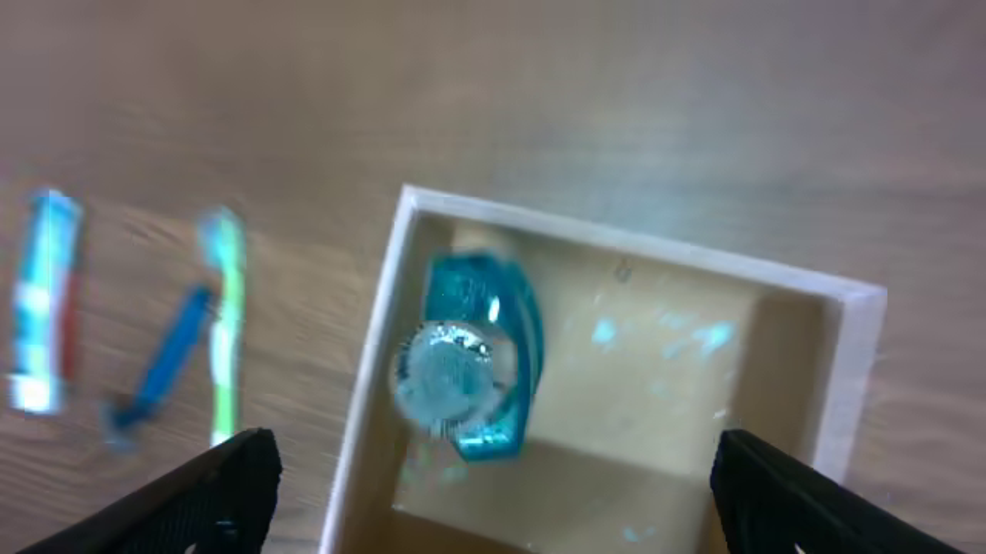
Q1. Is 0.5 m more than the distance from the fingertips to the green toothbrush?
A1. Yes

